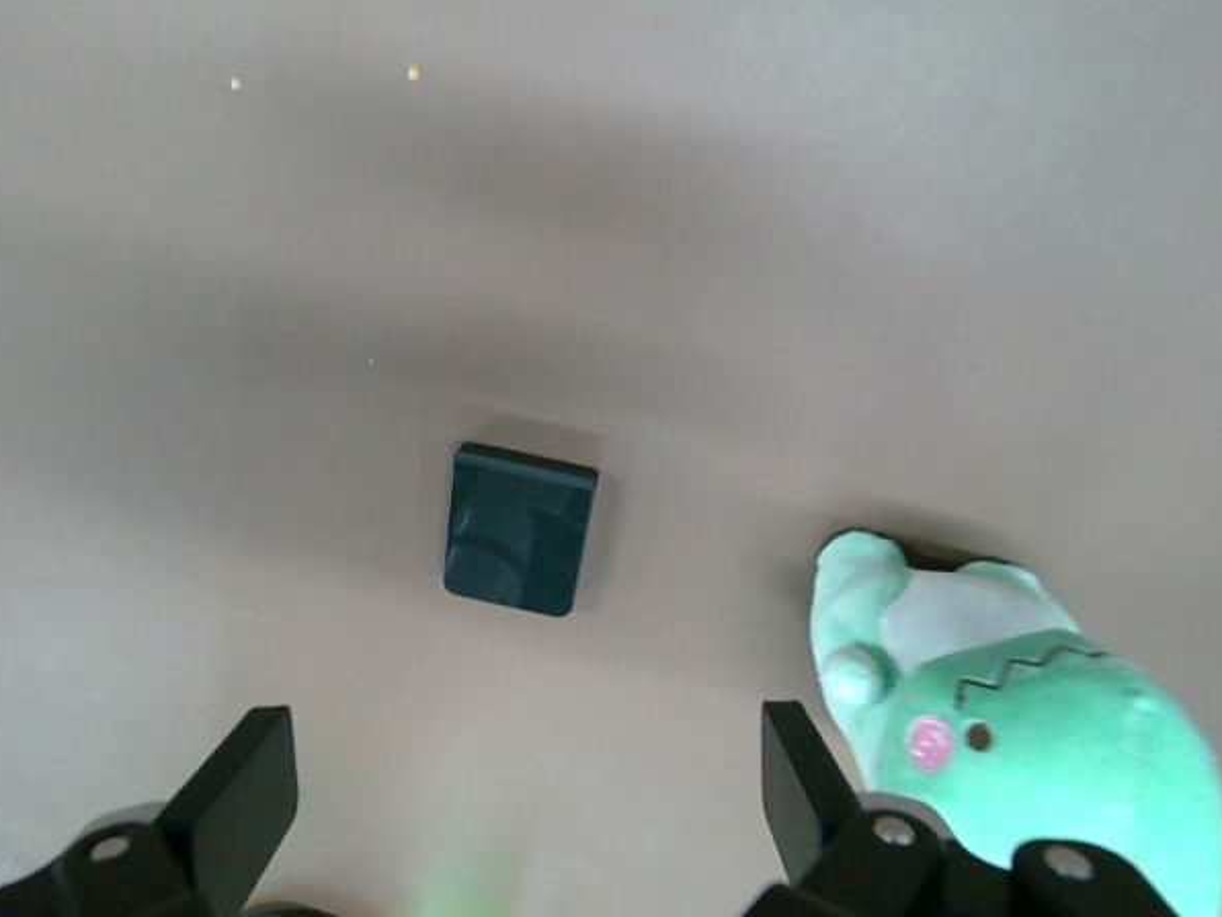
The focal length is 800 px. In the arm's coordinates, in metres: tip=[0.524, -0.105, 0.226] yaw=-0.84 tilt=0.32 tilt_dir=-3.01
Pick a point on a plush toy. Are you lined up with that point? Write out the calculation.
Plush toy: at (979, 710)
Spot straight below the gripper: (639, 377)
Error right in the picture: about 0.121 m
Error up in the picture: about -0.059 m
Picture right, in the arm's axes = (cos(yaw), sin(yaw)) = (cos(-0.84), sin(-0.84)) = (0.667, -0.745)
Picture up, in the arm's axes = (-sin(yaw), cos(yaw)) = (0.745, 0.667)
Move = error right * picture right + error up * picture up = 0.121 * (0.667, -0.745) + (-0.059) * (0.745, 0.667) = (0.037, -0.129) m
Target = tip + move = (0.524, -0.105) + (0.037, -0.129) = (0.561, -0.234) m
Length of the move = sqrt(0.037^2 + (-0.129)^2) = 0.134 m
Lined up (within 0.02 m)? 0.134 >= 0.02, so no
